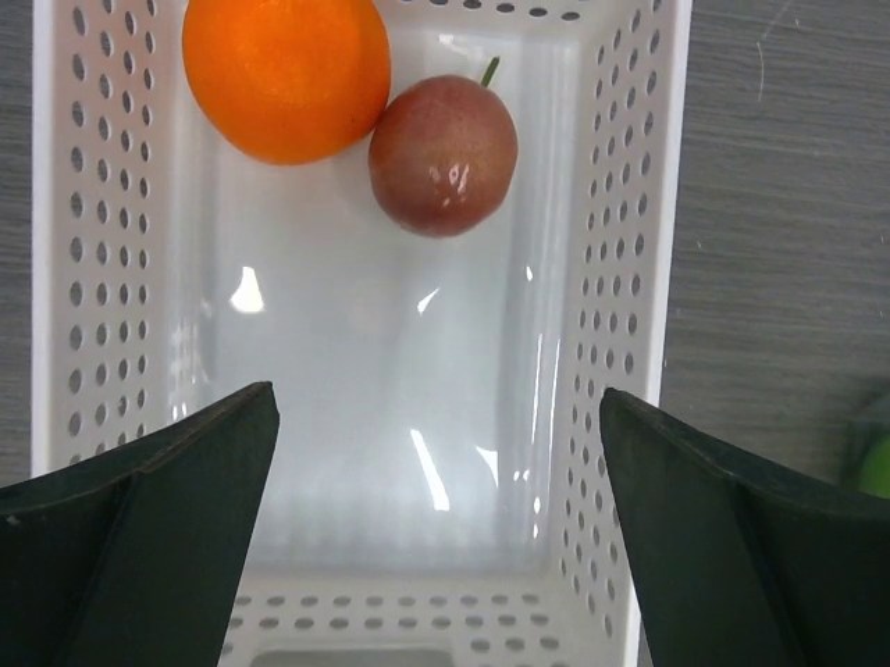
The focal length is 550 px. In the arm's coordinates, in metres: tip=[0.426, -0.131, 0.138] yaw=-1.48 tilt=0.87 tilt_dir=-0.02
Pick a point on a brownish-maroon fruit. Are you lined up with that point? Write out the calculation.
Brownish-maroon fruit: pixel (442, 145)
Where the gripper would land if lowered vertically: (408, 367)
Gap right in the picture: about 0.008 m
Gap up in the picture: about 0.088 m
Picture right, in the arm's axes = (cos(yaw), sin(yaw)) = (cos(-1.48), sin(-1.48)) = (0.091, -0.996)
Picture up, in the arm's axes = (-sin(yaw), cos(yaw)) = (0.996, 0.091)
Move = gap right * picture right + gap up * picture up = 0.008 * (0.091, -0.996) + 0.088 * (0.996, 0.091) = (0.088, 0.000) m
Goal = tip + move = (0.426, -0.131) + (0.088, 0.000) = (0.514, -0.131) m
Length of the move = sqrt(0.088^2 + 0.000^2) = 0.088 m
Lined up (within 0.02 m)? 0.088 >= 0.02, so no
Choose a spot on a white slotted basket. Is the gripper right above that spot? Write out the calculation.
White slotted basket: pixel (437, 524)
Where the gripper would land if lowered vertically: (408, 367)
Gap right in the picture: about 0.016 m
Gap up in the picture: about -0.079 m
Picture right, in the arm's axes = (cos(yaw), sin(yaw)) = (cos(-1.48), sin(-1.48)) = (0.091, -0.996)
Picture up, in the arm's axes = (-sin(yaw), cos(yaw)) = (0.996, 0.091)
Move = gap right * picture right + gap up * picture up = 0.016 * (0.091, -0.996) + (-0.079) * (0.996, 0.091) = (-0.077, -0.023) m
Goal = tip + move = (0.426, -0.131) + (-0.077, -0.023) = (0.349, -0.154) m
Length of the move = sqrt((-0.077)^2 + (-0.023)^2) = 0.080 m
Lined up (within 0.02 m)? 0.080 >= 0.02, so no
